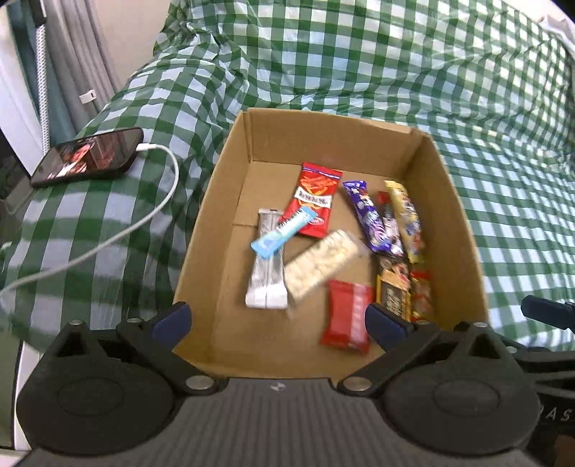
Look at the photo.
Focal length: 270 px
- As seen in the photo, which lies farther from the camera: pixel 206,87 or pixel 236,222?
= pixel 206,87
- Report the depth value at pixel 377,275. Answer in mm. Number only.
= 309
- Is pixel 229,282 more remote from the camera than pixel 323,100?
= no
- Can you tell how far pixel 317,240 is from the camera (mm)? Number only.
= 348
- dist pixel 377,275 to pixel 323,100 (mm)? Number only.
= 455
